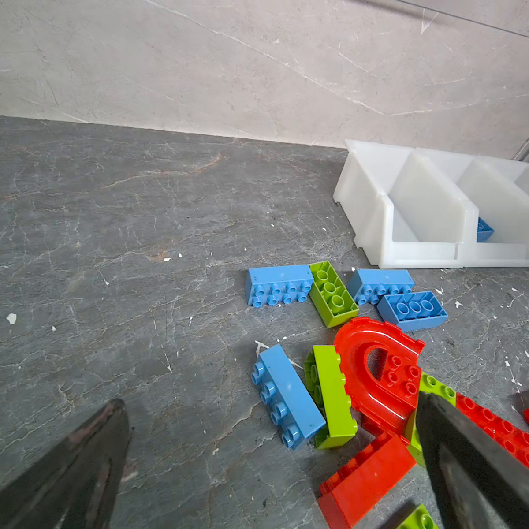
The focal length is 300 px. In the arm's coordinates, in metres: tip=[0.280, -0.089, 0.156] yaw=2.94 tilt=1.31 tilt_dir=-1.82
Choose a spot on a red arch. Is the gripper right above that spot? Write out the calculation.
Red arch: pixel (381, 370)
Where the gripper would land: (234, 513)
Offset right in the image ≈ 0.119 m
Offset up in the image ≈ 0.092 m
Image right, in the arm's axes = (cos(yaw), sin(yaw)) = (cos(2.94), sin(2.94)) = (-0.980, 0.200)
Image up, in the arm's axes = (-sin(yaw), cos(yaw)) = (-0.200, -0.980)
Move = offset right · image right + offset up · image up = 0.119 · (-0.980, 0.200) + 0.092 · (-0.200, -0.980) = (-0.135, -0.066) m
Goal = tip + move = (0.280, -0.089) + (-0.135, -0.066) = (0.145, -0.155) m
Distance to move = √((-0.135)² + (-0.066)²) = 0.150 m
Lined up (within 0.02 m)? 0.150 ≥ 0.02, so no
